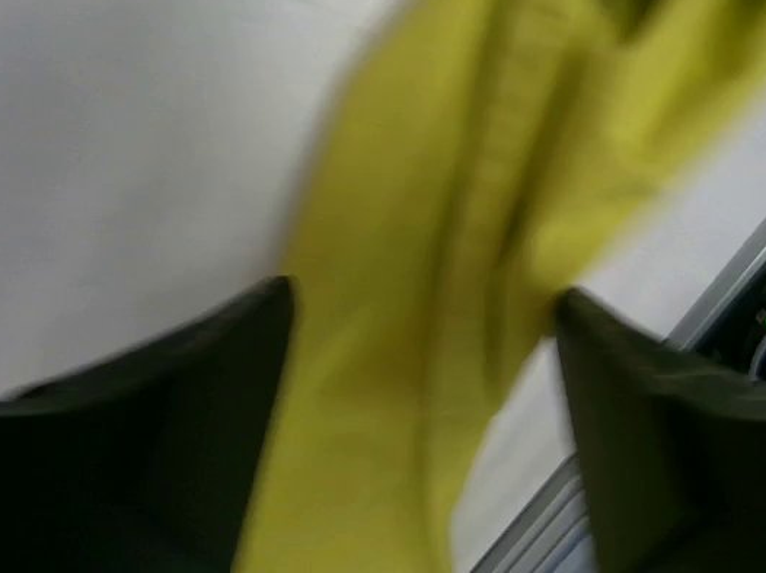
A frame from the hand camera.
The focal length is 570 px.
- Left or right: which way must the jaws travel to line up with the trousers located at [466, 210]?
1. left
2. right
- 2
- Give me the range from the camera to the trousers located at [466, 210].
1. 4 inches
2. 11 inches
3. 7 inches
4. 2 inches
- 3
